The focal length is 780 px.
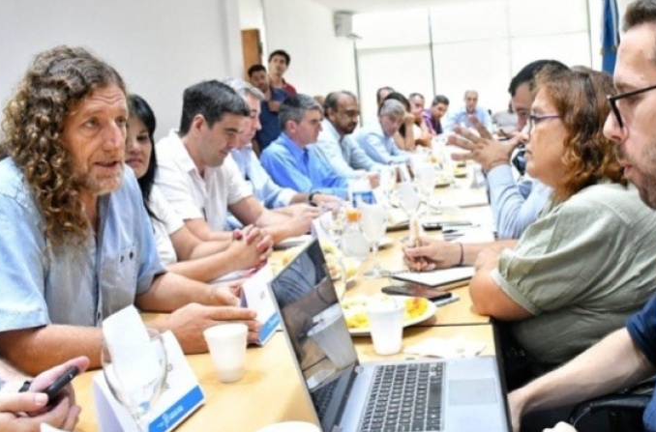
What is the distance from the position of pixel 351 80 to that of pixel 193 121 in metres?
12.9

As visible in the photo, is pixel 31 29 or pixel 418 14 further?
pixel 418 14

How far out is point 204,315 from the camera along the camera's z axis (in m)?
1.69

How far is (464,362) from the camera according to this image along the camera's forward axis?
1.52 m

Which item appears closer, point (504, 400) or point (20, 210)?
point (504, 400)

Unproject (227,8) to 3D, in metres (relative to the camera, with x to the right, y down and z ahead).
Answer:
(-1.03, -2.14, 7.98)

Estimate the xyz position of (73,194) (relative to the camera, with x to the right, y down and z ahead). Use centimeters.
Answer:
(-57, -5, 175)

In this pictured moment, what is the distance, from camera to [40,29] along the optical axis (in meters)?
4.72

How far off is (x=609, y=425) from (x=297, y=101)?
3807mm

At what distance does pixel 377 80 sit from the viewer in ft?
53.9

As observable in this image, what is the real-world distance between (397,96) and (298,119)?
3.57 meters

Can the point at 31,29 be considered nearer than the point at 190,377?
No

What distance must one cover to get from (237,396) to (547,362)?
87 cm

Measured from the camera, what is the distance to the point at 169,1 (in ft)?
22.2

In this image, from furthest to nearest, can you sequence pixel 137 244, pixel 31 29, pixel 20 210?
pixel 31 29, pixel 137 244, pixel 20 210

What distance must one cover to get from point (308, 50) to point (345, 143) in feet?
17.9

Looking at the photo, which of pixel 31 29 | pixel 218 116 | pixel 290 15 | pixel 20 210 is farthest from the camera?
pixel 290 15

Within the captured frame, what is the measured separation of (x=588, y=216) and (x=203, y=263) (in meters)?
1.19

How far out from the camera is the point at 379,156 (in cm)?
719

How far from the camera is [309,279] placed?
1331mm

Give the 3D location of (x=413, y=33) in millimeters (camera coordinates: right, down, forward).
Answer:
(1770, -3781, 16068)

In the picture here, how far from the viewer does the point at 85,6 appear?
5.29m

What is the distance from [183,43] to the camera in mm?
6952
